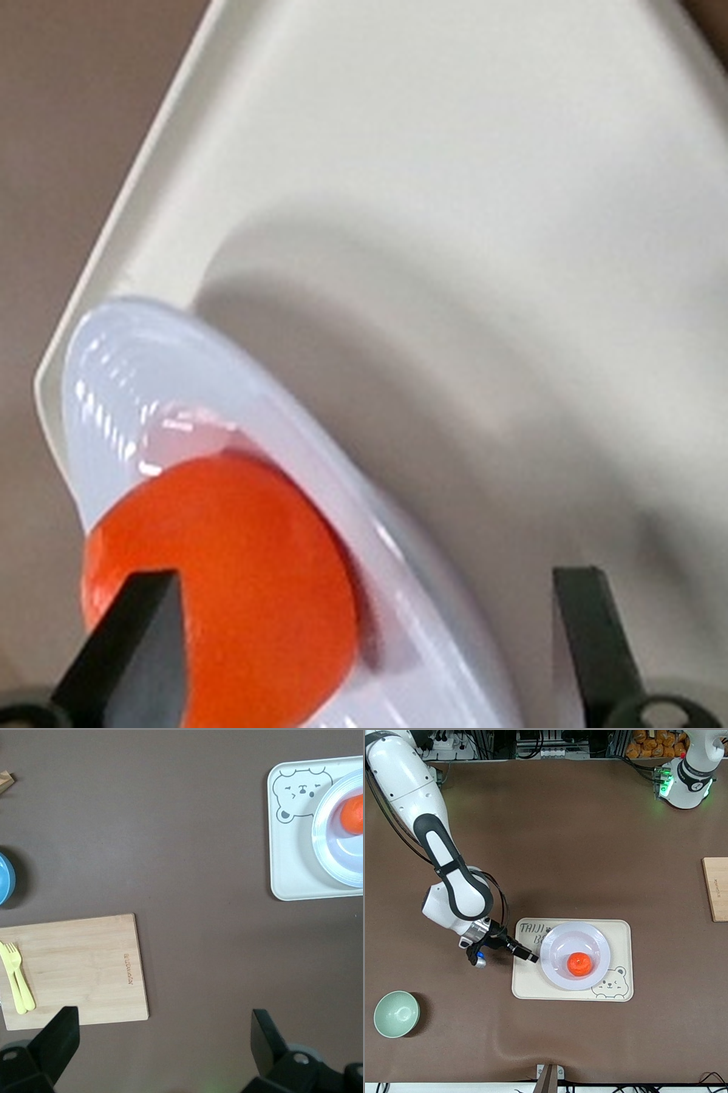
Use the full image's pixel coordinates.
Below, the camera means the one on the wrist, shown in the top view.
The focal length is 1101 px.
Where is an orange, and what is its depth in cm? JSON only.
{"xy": [236, 621], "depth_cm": 24.4}
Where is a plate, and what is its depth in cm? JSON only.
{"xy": [162, 398], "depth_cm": 28.1}
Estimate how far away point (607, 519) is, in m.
0.204
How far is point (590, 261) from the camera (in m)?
0.184
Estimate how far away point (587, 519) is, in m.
0.209
